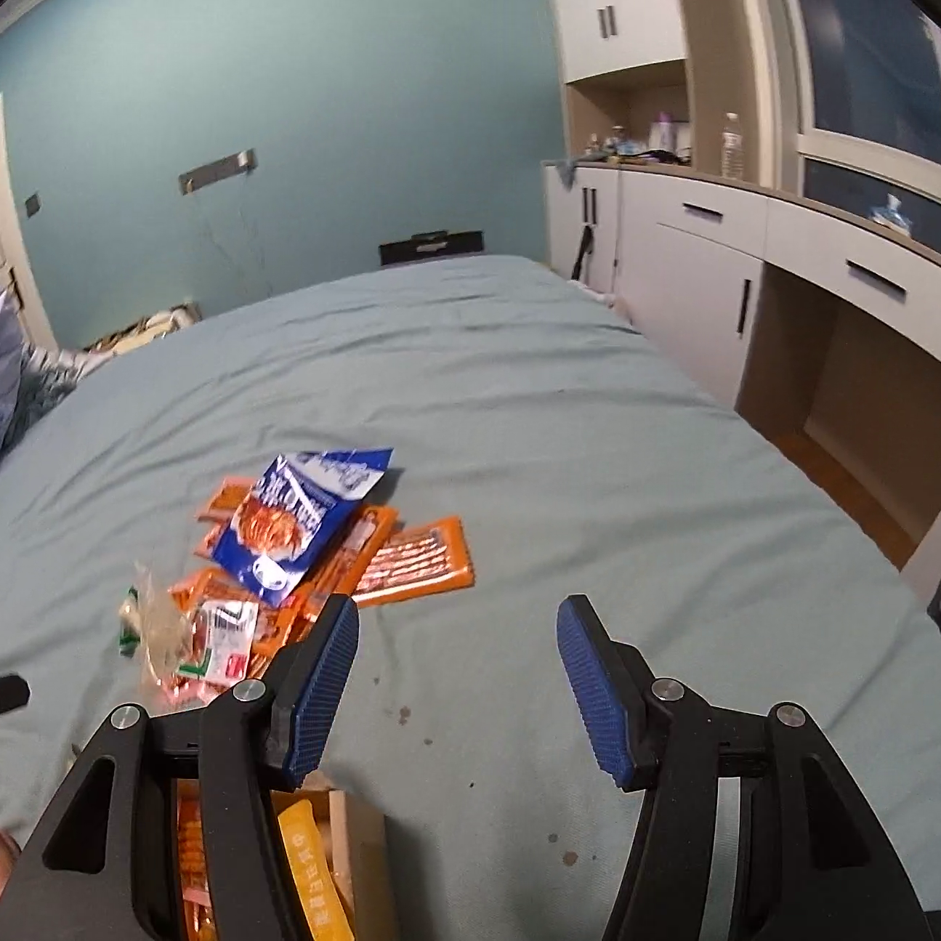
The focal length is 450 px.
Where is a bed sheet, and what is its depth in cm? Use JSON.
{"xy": [588, 473], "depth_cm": 39.0}
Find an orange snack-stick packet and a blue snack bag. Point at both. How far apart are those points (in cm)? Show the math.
Orange snack-stick packet: at (423, 562), depth ≈ 32.7 cm
Blue snack bag: at (290, 516), depth ≈ 33.6 cm
Gap in the image plane ≈ 11.0 cm
Depth gap = 33.6 − 32.7 = 0.9 cm
Total distance = √(gap in the image plane² + depth gap²) = √(11.0² + 0.9²) = 11.0 cm
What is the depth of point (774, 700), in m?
0.212
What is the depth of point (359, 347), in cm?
64.5
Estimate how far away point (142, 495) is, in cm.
43.7
